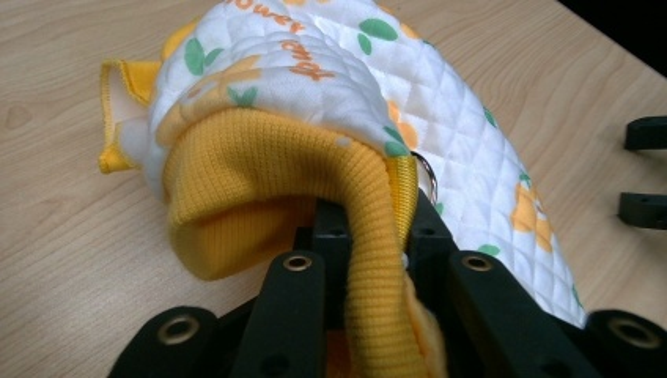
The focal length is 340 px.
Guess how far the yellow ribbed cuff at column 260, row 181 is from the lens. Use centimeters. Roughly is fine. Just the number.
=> 8
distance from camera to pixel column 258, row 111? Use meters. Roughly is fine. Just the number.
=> 0.08
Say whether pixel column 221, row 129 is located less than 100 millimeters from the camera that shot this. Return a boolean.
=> True
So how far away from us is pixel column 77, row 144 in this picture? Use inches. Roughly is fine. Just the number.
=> 7
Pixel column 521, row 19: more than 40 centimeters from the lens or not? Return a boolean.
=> False
